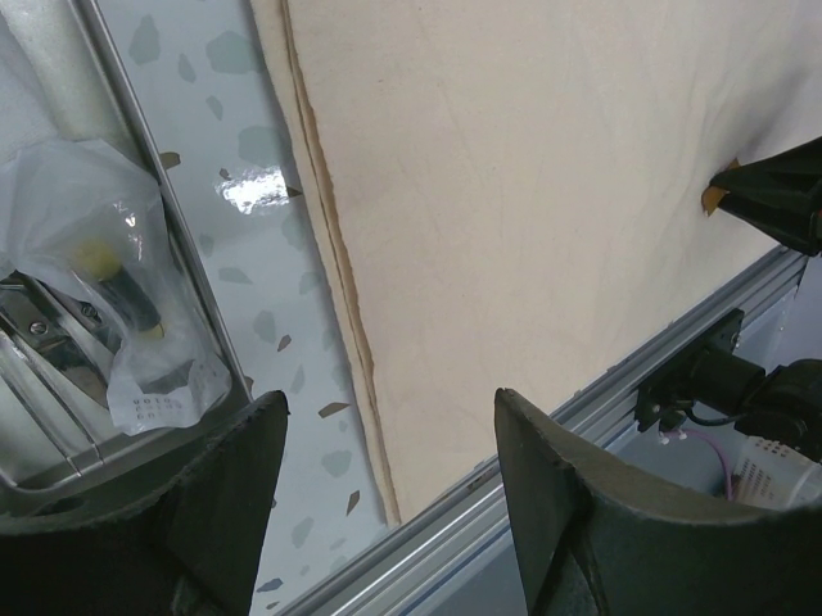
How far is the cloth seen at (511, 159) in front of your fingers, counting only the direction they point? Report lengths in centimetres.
15.9

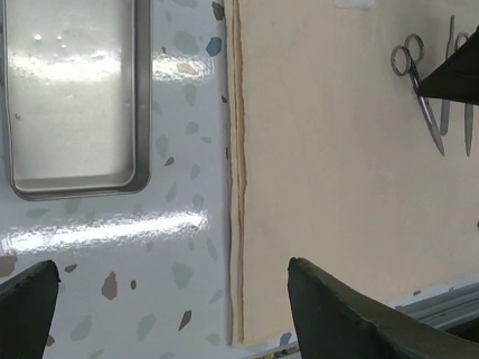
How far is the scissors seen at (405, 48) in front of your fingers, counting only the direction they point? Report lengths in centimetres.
30.6

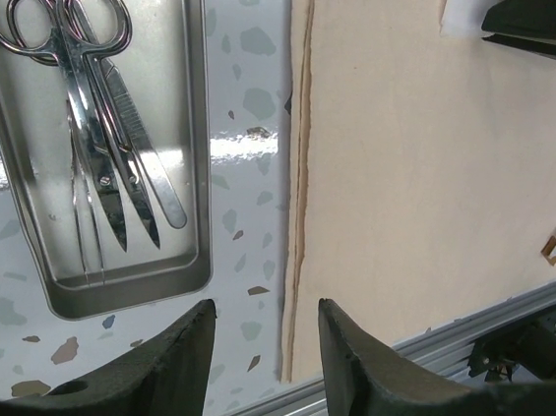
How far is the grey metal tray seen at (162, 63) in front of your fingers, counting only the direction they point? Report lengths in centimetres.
11.4

